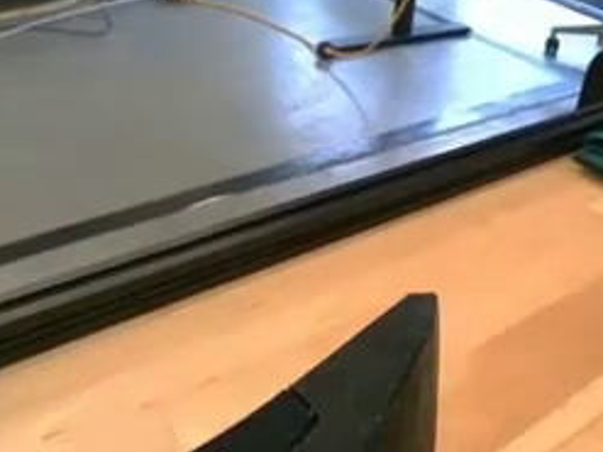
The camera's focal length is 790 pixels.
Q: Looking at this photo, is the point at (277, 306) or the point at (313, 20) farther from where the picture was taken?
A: point at (313, 20)
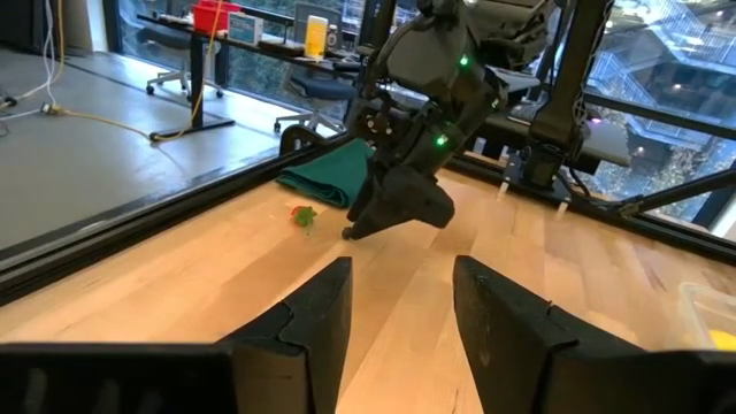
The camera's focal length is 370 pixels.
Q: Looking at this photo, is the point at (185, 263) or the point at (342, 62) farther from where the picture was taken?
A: point at (342, 62)
